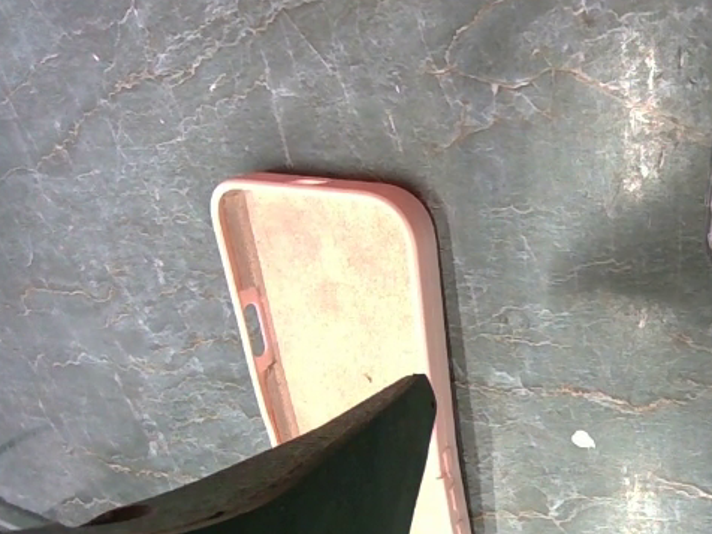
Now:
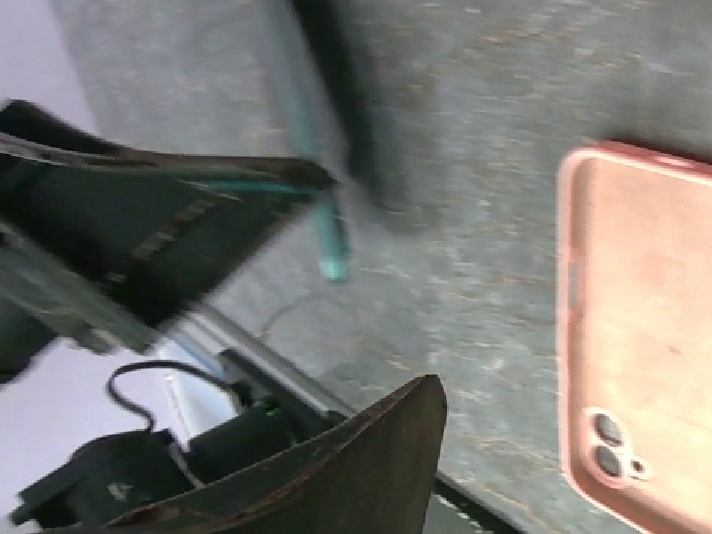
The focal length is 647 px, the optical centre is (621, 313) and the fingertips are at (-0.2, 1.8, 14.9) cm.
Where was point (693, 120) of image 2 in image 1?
[328, 139]
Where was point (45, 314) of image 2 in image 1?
out of view
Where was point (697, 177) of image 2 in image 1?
[339, 194]
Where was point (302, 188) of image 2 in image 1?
out of view
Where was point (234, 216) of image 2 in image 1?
out of view
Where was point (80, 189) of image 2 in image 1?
out of view
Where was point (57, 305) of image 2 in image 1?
out of view
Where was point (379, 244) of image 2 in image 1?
[63, 332]
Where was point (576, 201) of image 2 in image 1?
[235, 240]
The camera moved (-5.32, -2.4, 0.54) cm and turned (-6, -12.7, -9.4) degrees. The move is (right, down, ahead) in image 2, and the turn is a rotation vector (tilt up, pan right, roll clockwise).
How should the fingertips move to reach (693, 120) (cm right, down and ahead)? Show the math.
Match in image 1: (328, 139)
Lens distortion: small
With the camera's turn undone = (328, 139) rotated by (6, 12.7, 9.4) degrees = (515, 45)
Shift in x = 515 - 693 = -178 px
Pixels from centre = 515 - 621 = -106 px
Depth = (focal length × move right - pixels from centre × move ahead) / shift = (647 × (-5.32) - (-106) × 0.54) / (-178) = (-3442.04 - (-57.24)) / (-178) = -3384.8 / (-178) = 19.0 cm
Right of the camera = (x - centre x) × depth / focal length = (693 - 621) × 19.0 / 647 = 2.1 cm
Down from the camera = (y - centre y) × depth / focal length = (120 - 313) × 19.0 / 647 = -5.7 cm
From the fingertips = (right, down, depth) - fingertips = (2.1, -5.7, 19.0) - (-0.2, 1.8, 14.9) = (2.3, -7.5, 4.1) cm
Between the fingers? no
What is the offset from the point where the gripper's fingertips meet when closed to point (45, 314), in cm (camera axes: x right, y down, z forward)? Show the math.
Match in image 1: out of view, so can't triangulate
Depth ≈ 21.9 cm
Right of the camera ≈ -19.8 cm
Down from the camera ≈ 0.0 cm
From the fingertips = (right, down, depth) - fingertips = (-19.8, 0.0, 21.9) - (-0.2, 1.8, 14.9) = (-19.6, -1.8, 7.0) cm
Between the fingers? no
